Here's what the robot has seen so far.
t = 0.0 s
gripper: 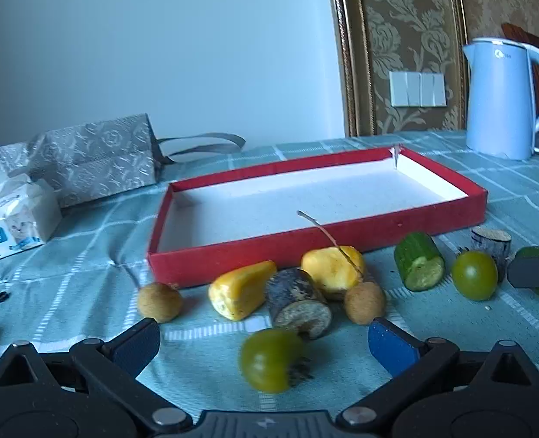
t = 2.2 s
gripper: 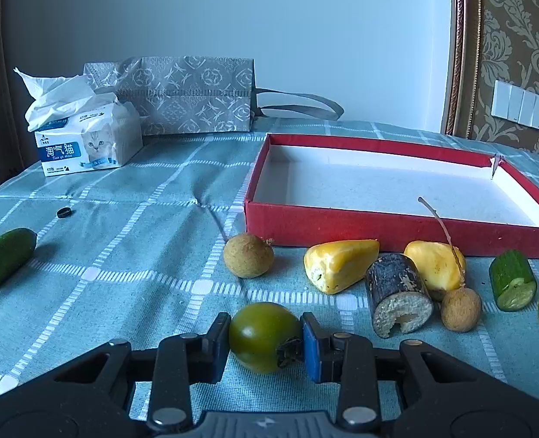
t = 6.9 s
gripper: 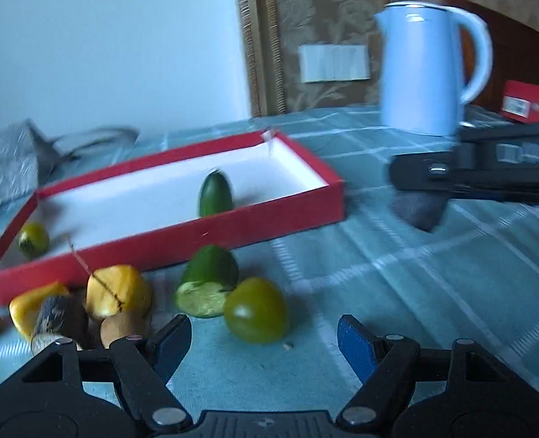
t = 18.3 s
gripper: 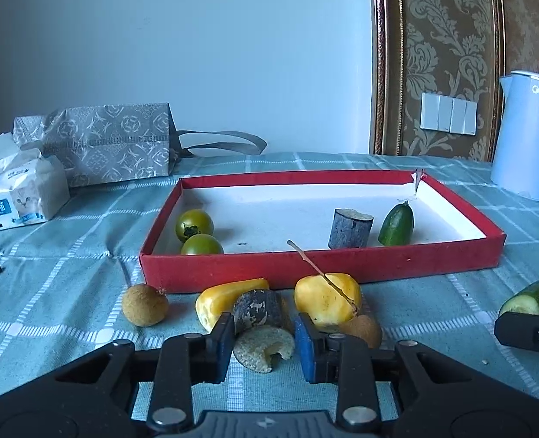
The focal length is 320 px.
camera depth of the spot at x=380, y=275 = 0.24 m.
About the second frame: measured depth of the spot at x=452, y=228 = 0.21 m.
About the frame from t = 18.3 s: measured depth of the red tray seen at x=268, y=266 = 0.22 m.
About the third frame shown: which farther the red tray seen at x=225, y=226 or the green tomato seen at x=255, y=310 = The red tray.
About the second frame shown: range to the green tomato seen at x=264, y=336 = 0.13 m.
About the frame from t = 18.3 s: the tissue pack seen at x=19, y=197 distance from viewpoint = 0.33 m.
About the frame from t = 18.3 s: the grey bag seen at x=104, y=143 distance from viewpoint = 0.46 m.
